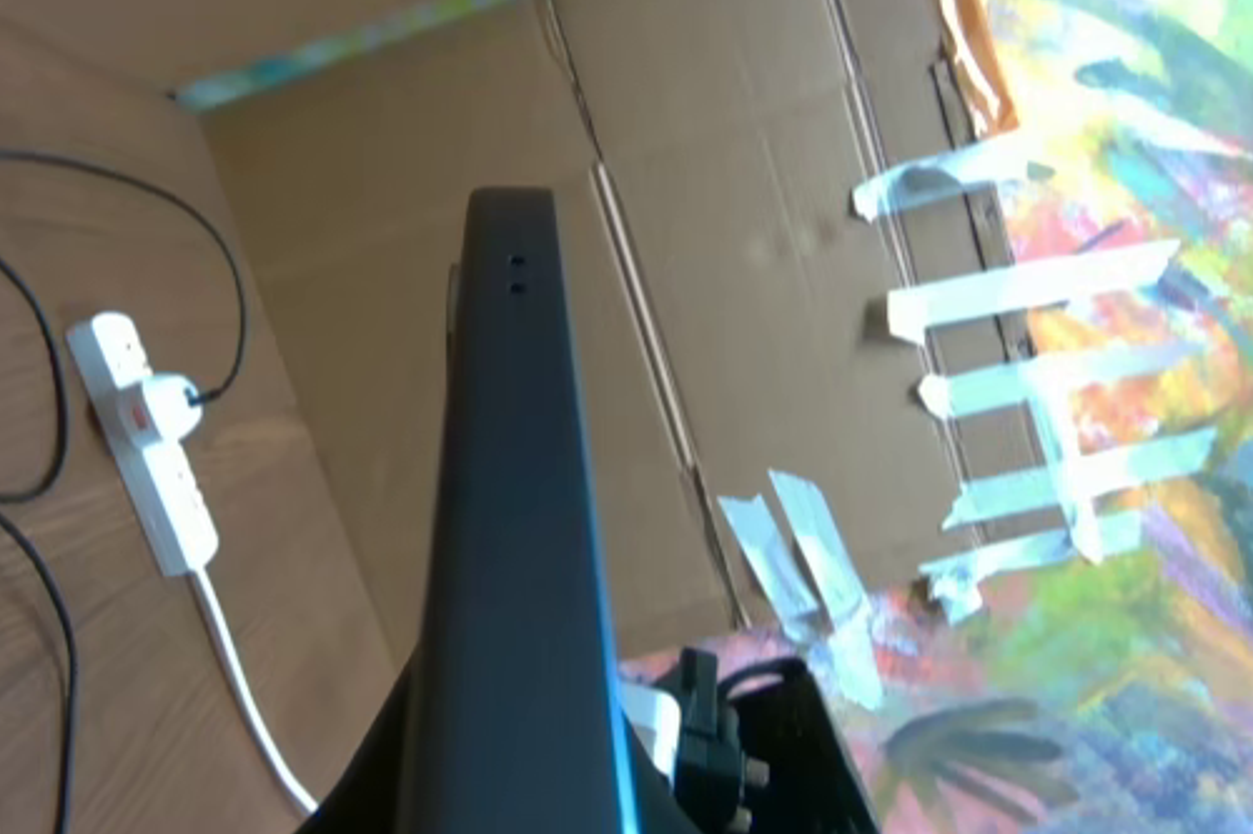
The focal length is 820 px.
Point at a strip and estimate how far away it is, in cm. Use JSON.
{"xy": [1071, 276], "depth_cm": 94.9}
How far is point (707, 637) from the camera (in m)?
1.030
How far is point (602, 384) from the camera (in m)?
0.998
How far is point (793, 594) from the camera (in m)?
1.018
